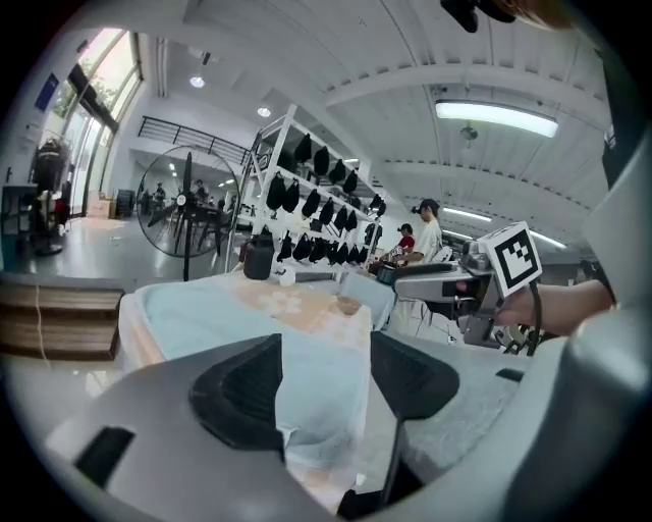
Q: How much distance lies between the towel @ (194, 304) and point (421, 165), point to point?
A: roughly 369.3 centimeters
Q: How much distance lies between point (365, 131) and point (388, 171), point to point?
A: roughly 114.6 centimeters
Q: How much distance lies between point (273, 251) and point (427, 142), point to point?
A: roughly 282.6 centimeters
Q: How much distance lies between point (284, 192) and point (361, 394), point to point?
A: roughly 118.4 centimeters
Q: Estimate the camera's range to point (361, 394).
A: roughly 26.3 centimeters
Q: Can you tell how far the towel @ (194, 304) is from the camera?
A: roughly 38.2 centimeters
